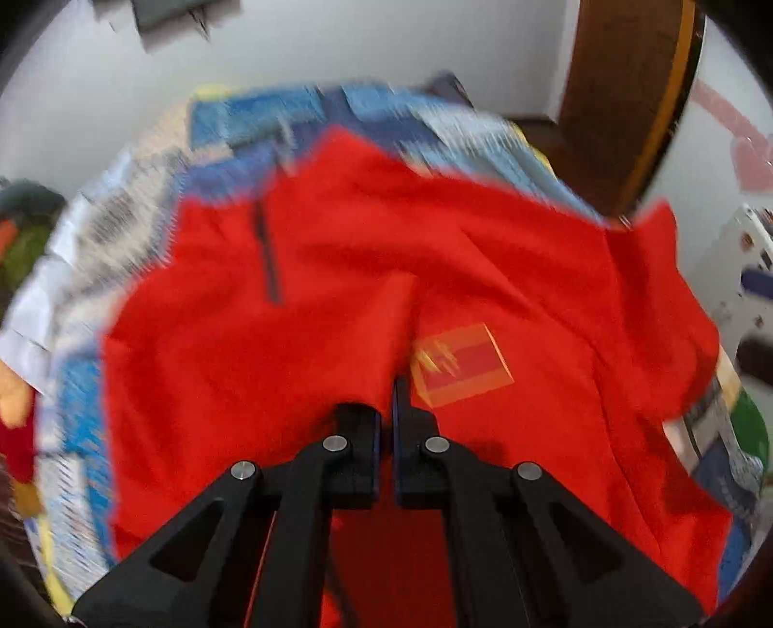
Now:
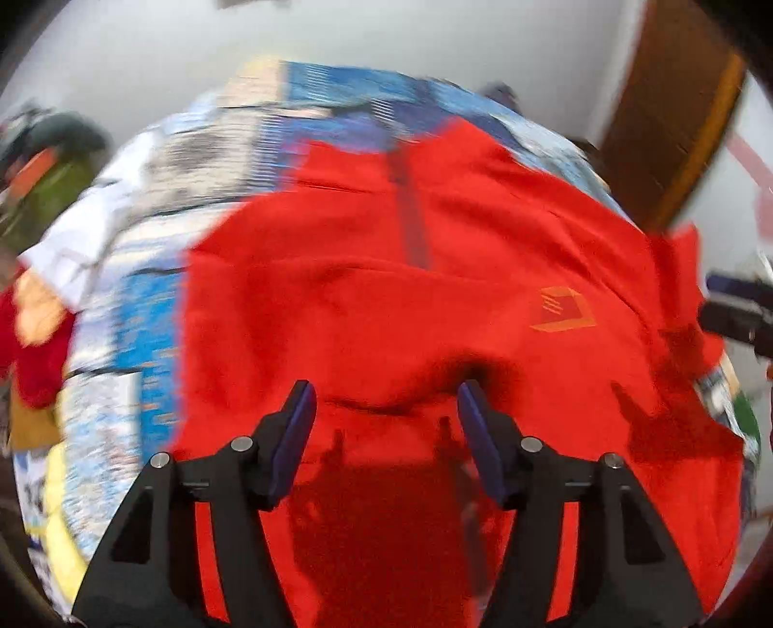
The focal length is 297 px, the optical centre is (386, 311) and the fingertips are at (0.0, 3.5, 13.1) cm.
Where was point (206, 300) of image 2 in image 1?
[120, 384]
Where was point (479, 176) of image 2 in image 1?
[358, 202]
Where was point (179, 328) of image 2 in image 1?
[104, 413]
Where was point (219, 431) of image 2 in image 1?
[148, 504]
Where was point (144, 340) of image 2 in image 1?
[83, 424]
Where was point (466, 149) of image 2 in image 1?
[344, 172]
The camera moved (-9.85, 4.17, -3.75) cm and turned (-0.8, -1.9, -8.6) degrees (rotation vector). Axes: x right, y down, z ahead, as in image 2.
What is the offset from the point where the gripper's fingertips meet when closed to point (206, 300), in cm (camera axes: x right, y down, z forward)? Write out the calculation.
Same point in image 1: (120, 384)
Lens distortion: too large to triangulate
Depth ≈ 24.0 cm
Right of the camera ≈ -16.8 cm
Down from the camera ≈ -1.0 cm
From the fingertips = (right, down, depth) − fingertips = (-16.8, -1.0, 24.0) − (0.0, 3.5, 13.1) = (-16.8, -4.5, 10.9) cm
If I closed now, would that point be between the fingertips? no
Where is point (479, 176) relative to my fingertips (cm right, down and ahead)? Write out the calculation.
Same point in image 1: (358, 202)
Lens distortion: too large to triangulate
Depth ≈ 26.8 cm
Right of the camera ≈ 9.4 cm
Down from the camera ≈ -13.7 cm
From the fingertips = (right, down, depth) − fingertips = (9.4, -13.7, 26.8) − (0.0, 3.5, 13.1) = (9.4, -17.2, 13.7) cm
If I closed now, would that point be between the fingertips? no
